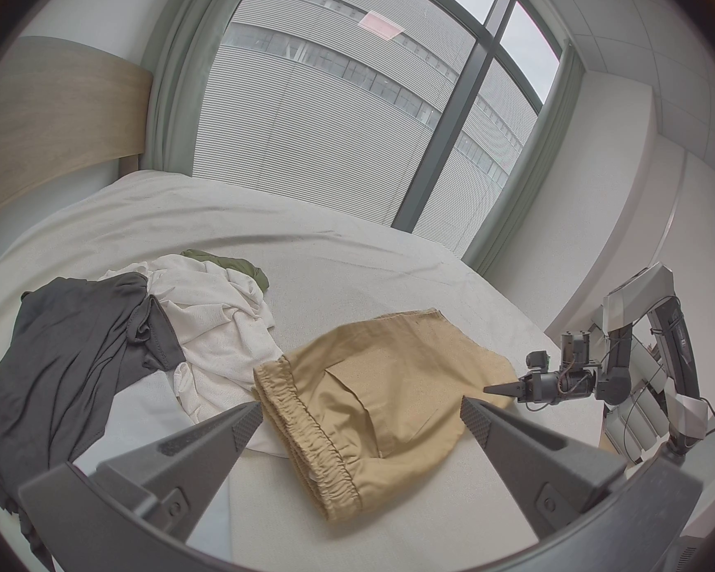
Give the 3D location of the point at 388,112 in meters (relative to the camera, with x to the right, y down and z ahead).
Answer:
(0.176, -1.005, 1.024)

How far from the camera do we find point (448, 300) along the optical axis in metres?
0.643

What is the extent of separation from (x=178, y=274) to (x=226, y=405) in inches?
7.43

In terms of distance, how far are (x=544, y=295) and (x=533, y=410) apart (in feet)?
5.215

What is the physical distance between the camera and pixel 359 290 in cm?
47.7

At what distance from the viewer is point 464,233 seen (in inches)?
64.14

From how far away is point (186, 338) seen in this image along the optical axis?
18.2cm

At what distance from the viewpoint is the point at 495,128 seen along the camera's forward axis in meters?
1.166

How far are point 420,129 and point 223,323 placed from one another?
4.894 ft

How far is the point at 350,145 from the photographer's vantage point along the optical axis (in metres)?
1.072

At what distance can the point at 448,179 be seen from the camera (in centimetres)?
131.1

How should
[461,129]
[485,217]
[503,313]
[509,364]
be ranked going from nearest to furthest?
1. [509,364]
2. [503,313]
3. [461,129]
4. [485,217]

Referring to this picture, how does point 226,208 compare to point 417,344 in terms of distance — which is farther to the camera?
point 226,208

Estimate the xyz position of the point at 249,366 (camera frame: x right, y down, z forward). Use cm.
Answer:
(-11.4, 8.3, 19.8)

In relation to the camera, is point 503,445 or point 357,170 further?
point 357,170

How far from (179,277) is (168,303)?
0.057m

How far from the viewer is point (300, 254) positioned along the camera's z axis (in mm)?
514

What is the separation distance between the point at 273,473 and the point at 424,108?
1.658m

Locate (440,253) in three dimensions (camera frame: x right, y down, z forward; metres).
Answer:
(0.501, -0.198, 1.237)

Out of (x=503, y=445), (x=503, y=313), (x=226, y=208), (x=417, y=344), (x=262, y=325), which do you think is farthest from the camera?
(x=503, y=313)

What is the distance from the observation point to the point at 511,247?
5.506ft

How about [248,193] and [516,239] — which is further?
[516,239]

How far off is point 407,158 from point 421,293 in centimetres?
105.2
